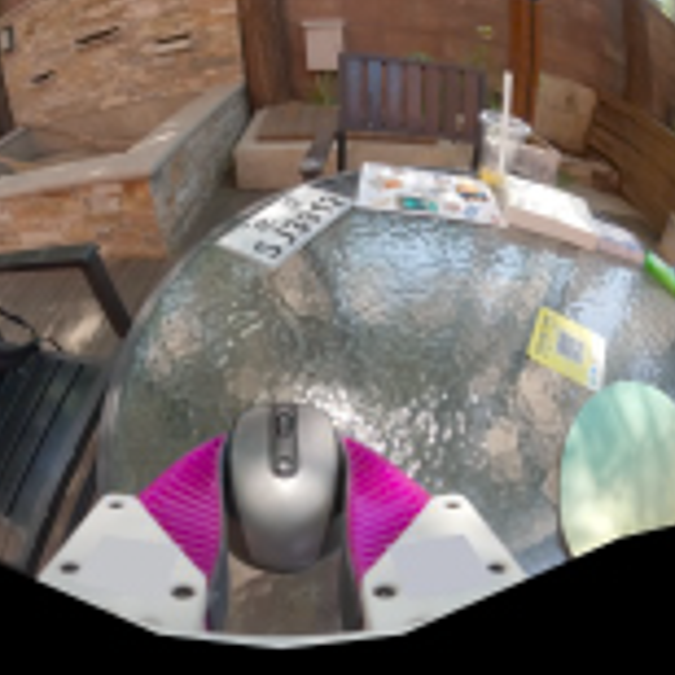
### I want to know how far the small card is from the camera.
~0.33 meters

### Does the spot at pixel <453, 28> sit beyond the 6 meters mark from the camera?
no

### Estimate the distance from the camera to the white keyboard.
white keyboard not visible

